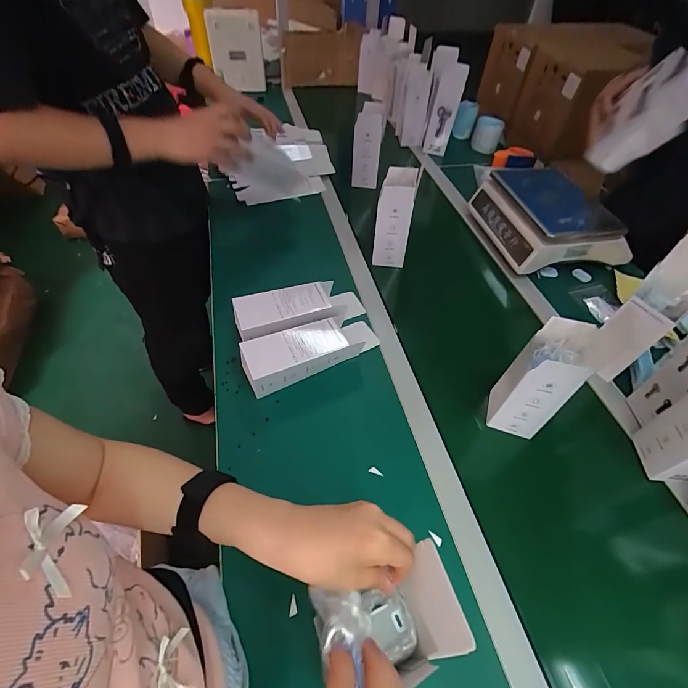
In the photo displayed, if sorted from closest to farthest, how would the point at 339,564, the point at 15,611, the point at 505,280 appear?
1. the point at 15,611
2. the point at 339,564
3. the point at 505,280

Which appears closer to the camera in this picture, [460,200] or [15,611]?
[15,611]

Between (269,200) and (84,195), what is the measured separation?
1.395 feet

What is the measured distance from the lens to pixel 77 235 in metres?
1.933

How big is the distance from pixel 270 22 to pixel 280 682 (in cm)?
186.3

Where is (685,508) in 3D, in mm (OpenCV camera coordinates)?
(489, 235, 534)

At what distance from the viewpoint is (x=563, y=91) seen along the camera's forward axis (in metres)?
1.545

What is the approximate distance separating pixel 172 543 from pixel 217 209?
2.507ft

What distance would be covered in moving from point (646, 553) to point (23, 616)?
0.810 m

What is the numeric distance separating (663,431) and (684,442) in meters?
0.034

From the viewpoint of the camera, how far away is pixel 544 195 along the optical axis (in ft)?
2.884

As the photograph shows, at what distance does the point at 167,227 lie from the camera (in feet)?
2.607

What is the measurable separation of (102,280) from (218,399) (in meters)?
1.539

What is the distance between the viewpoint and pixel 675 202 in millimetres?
950

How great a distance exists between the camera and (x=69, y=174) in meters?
0.683

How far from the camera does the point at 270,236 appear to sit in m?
0.932

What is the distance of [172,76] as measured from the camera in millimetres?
896

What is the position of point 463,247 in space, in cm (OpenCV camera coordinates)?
(32.2, -26.1, 100.9)

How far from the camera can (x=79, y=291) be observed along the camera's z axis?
1818mm

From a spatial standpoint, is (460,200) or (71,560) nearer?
(71,560)

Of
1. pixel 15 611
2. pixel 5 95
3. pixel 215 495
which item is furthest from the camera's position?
pixel 5 95

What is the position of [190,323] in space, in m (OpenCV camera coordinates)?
(-0.376, -0.049, 0.914)

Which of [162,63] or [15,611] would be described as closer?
[15,611]
